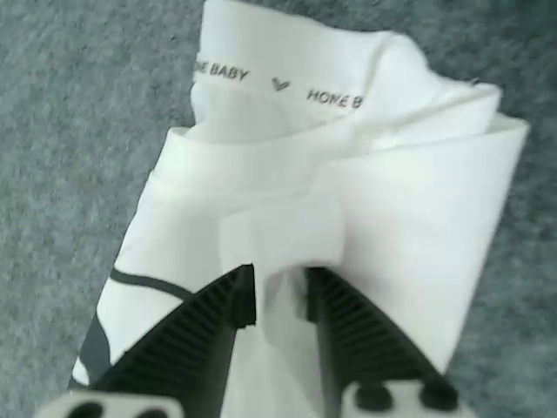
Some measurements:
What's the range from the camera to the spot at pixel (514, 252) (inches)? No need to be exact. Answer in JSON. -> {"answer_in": 5}
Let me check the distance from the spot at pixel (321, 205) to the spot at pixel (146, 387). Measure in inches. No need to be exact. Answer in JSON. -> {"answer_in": 3}
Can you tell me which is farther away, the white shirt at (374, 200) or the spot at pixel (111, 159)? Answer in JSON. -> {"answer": "spot at pixel (111, 159)"}
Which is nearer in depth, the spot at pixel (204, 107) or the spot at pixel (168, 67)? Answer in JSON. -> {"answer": "spot at pixel (204, 107)"}
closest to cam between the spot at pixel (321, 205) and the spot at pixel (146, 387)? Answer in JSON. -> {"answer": "spot at pixel (146, 387)"}
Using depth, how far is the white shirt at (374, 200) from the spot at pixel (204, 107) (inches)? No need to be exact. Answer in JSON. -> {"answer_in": 3}
